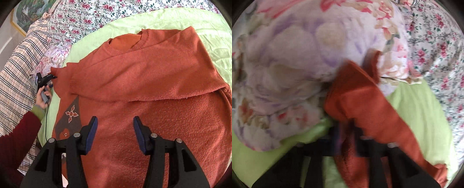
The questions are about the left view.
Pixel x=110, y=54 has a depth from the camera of 27.8 centimeters.
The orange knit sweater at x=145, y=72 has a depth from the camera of 18.7 centimeters.
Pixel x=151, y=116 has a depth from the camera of 13.7 centimeters.
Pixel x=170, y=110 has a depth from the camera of 11.9 centimeters.
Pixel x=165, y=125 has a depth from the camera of 11.4 centimeters.
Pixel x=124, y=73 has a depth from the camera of 21.4 centimeters.
